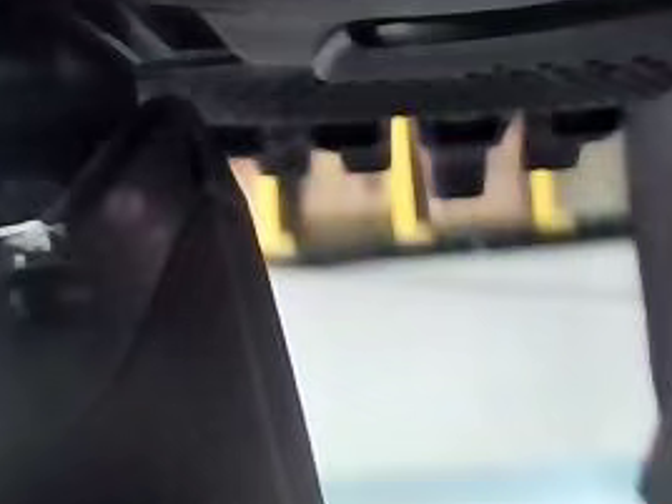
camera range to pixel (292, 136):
89 mm
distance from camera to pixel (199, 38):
67 mm
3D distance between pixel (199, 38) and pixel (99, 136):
13 mm
